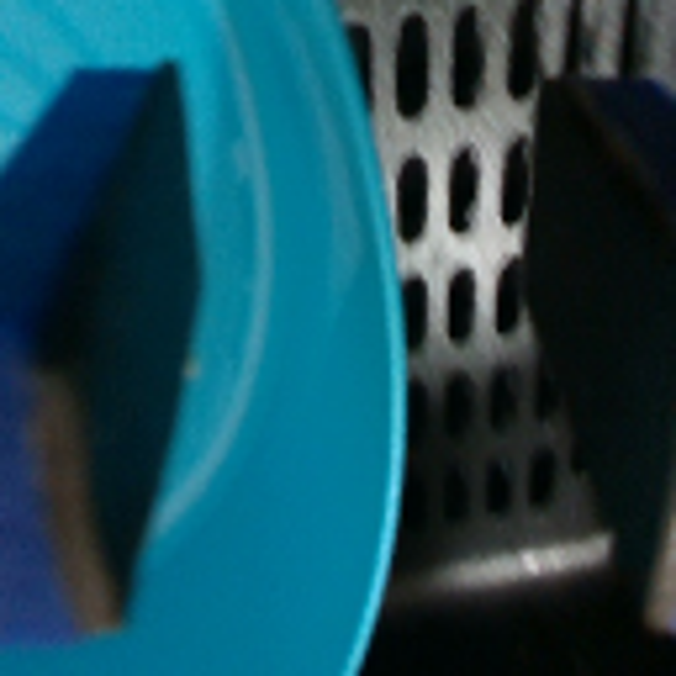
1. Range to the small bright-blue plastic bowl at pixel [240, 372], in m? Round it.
0.15 m
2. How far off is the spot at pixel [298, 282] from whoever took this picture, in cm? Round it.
14 cm
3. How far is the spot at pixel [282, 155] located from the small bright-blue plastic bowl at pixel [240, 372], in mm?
40 mm
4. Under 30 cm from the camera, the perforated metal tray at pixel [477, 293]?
yes
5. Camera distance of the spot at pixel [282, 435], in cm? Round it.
14 cm
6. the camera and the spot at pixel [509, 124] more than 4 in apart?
yes
